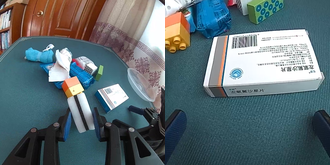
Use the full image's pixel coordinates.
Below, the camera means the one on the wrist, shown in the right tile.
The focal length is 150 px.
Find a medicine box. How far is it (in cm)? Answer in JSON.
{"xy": [263, 60], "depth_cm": 13.0}
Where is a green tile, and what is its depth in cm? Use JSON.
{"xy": [266, 6], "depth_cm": 18.8}
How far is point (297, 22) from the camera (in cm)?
18.8
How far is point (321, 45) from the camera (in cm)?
15.8
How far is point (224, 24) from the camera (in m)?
0.186
